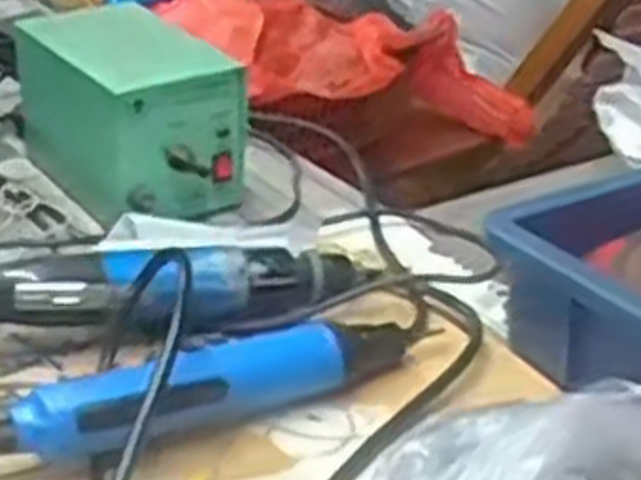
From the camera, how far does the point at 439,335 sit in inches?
26.06

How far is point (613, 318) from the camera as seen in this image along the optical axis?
1.882ft

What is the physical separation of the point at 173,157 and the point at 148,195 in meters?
0.028

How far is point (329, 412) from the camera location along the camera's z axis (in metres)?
0.605

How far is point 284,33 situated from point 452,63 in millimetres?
191

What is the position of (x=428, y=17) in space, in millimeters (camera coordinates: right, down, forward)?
(96, -199, 1110)

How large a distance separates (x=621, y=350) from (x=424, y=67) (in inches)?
24.26

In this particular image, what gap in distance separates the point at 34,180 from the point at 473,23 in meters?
0.931

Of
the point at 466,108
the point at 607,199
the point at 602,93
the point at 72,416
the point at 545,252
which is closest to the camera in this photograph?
the point at 72,416

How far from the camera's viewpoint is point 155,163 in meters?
0.744

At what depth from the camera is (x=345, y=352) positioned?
61.4 cm

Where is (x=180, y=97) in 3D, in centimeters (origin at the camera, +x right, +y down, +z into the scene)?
(-8.4, -8.6, 73.8)

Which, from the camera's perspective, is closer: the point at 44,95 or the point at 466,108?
the point at 44,95

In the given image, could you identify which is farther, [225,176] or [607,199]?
[225,176]

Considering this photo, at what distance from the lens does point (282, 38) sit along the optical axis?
3.393ft

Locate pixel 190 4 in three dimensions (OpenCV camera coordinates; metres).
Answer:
(-0.102, -0.184, 0.961)

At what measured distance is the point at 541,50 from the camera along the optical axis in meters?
1.327

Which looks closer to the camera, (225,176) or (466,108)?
(225,176)

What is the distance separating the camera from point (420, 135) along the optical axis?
1.201 meters

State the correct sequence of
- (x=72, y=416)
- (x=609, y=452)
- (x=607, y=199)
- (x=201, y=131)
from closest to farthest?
(x=609, y=452)
(x=72, y=416)
(x=607, y=199)
(x=201, y=131)

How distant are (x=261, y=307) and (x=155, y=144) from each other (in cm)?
13.6

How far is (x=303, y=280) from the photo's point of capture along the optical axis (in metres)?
0.687

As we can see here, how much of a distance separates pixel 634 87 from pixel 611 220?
0.537 ft
